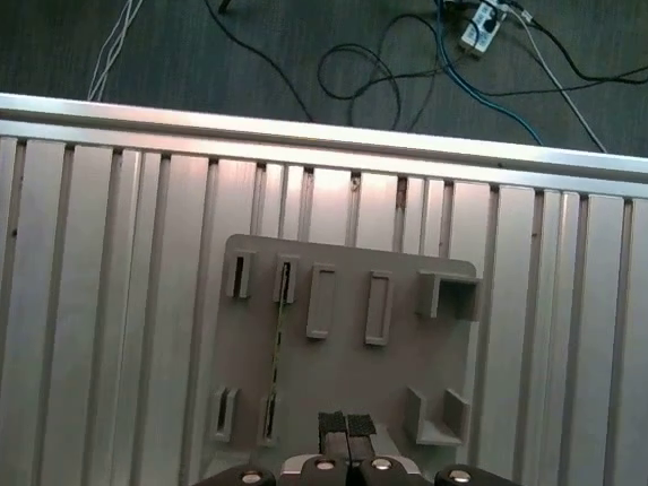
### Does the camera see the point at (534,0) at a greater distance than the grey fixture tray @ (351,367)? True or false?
true

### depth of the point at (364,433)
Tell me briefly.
14.0 centimeters from the camera.

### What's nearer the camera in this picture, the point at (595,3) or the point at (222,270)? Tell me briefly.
It looks like the point at (222,270) is nearer.

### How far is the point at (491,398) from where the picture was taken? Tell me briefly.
I'd estimate 37.2 centimeters.

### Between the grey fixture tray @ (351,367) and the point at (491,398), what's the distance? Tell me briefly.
I get 12.2 centimeters.

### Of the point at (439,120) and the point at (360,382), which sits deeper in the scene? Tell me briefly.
The farther one is the point at (439,120).

